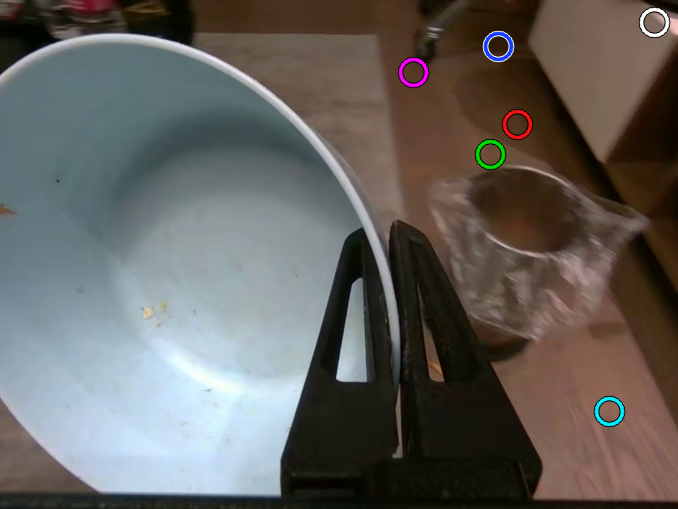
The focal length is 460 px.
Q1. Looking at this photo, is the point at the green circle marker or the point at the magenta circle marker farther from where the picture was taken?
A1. the point at the magenta circle marker

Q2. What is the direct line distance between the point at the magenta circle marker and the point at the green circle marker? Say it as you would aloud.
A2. forty-six centimetres

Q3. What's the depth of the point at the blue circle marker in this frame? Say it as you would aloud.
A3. one hundred sixty-four centimetres

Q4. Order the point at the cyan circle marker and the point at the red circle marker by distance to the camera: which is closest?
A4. the point at the cyan circle marker

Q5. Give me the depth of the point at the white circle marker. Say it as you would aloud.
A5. eighty-seven centimetres

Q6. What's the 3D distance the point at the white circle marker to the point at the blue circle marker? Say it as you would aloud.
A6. eighty-three centimetres

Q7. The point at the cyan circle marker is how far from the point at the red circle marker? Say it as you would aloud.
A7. eighty-seven centimetres

